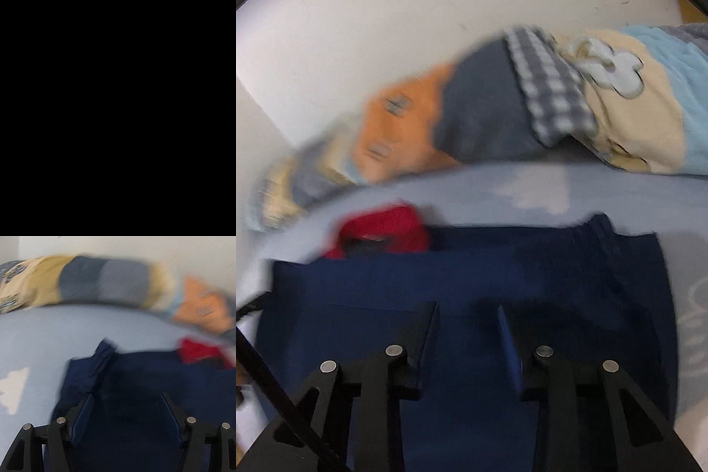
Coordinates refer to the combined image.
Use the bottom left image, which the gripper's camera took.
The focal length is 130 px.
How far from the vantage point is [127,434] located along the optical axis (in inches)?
4.52

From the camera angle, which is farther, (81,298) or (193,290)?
(81,298)

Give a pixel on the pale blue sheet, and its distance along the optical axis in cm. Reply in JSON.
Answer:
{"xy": [25, 339], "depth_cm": 21.1}

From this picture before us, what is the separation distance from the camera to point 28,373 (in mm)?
163

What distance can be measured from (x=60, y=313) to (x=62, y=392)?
20.4 centimetres

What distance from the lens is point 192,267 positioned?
0.867 ft

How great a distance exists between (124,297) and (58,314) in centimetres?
16.4

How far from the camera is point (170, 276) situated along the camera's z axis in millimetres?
240

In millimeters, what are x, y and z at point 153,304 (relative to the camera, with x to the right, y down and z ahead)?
(85, -124, 286)

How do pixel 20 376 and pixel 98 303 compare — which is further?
pixel 98 303

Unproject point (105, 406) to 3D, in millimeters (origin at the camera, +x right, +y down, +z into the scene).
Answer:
(-15, 61, 136)

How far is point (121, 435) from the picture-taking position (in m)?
0.114

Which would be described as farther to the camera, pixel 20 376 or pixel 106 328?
pixel 106 328

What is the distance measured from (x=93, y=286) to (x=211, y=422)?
34.1 centimetres

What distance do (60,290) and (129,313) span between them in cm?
19.2

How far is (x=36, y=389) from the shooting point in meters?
0.148

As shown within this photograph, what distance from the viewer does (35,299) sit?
0.298 m

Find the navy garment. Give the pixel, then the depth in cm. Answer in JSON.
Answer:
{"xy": [168, 380], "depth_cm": 15.4}

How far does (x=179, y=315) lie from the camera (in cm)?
28.2
